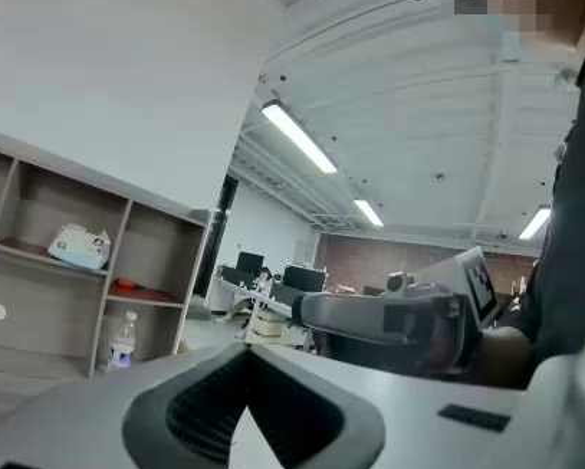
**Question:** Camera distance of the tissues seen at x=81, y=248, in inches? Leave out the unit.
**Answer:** 14.5

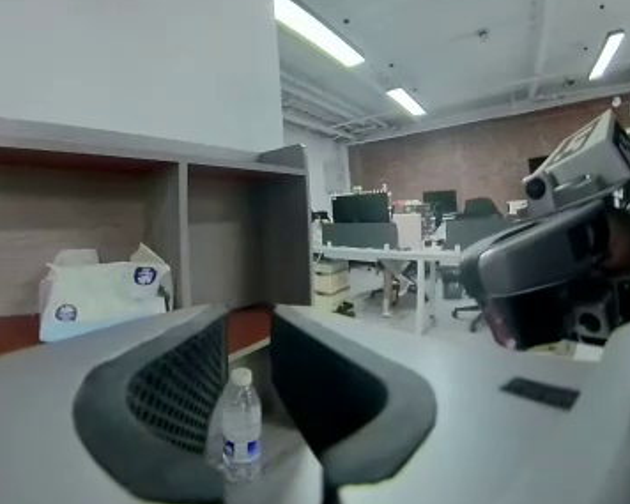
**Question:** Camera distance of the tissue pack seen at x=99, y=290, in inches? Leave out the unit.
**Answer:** 9.0

